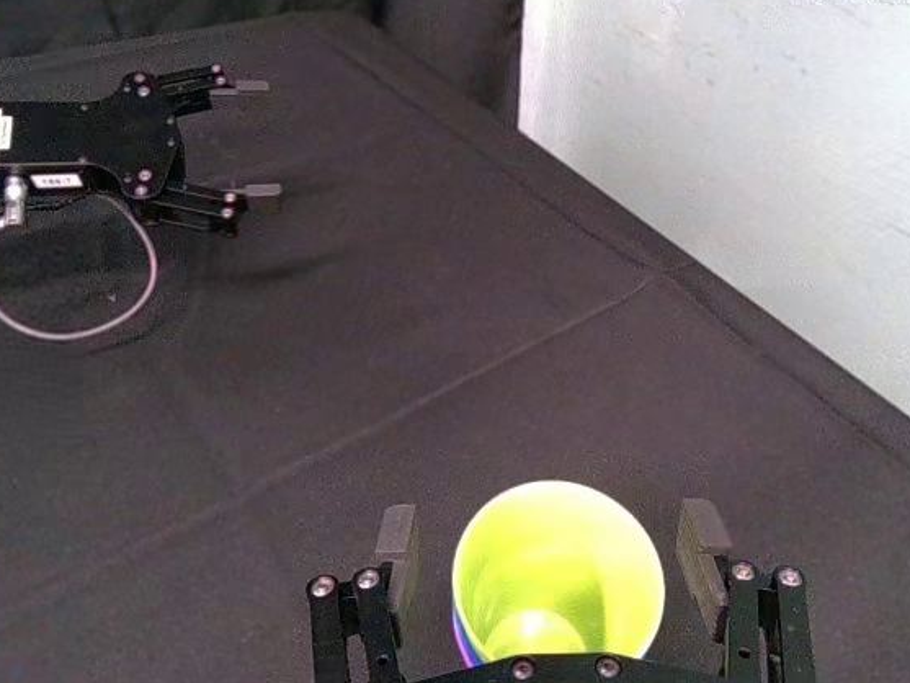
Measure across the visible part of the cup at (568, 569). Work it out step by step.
Actual size ≈ 6.6 cm
Edge pixels: (453, 573), (660, 566)
Size in pixels = sqrt((660 - 453)^2 + (573 - 566)^2) = 207 px
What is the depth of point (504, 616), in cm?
24.5
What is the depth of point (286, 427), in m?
0.35
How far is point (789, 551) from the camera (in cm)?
31.4
